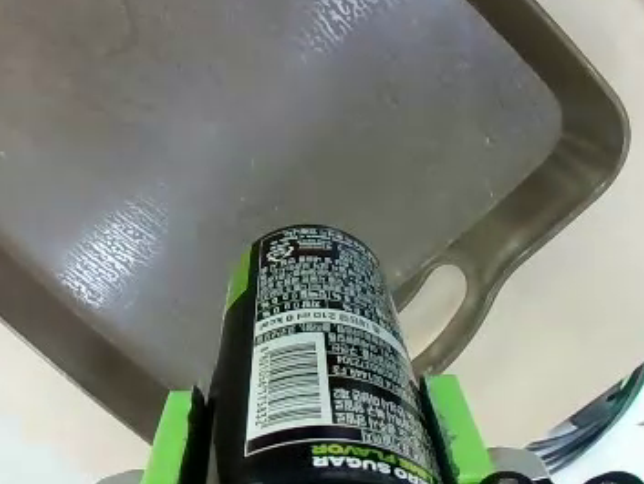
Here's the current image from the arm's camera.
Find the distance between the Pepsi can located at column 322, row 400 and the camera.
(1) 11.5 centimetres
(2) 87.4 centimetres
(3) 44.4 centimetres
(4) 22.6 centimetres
1

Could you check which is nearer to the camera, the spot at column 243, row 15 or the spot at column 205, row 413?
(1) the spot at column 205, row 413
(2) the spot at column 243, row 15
1

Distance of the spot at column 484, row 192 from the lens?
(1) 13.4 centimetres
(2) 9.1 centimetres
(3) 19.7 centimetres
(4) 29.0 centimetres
4

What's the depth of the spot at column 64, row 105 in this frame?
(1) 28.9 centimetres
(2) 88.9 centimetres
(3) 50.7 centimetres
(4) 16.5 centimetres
1

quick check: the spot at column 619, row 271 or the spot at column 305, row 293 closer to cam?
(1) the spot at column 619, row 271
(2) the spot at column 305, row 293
2

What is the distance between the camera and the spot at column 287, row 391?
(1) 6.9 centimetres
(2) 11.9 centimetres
2

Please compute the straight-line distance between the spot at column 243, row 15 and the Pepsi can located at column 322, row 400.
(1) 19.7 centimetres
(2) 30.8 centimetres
1

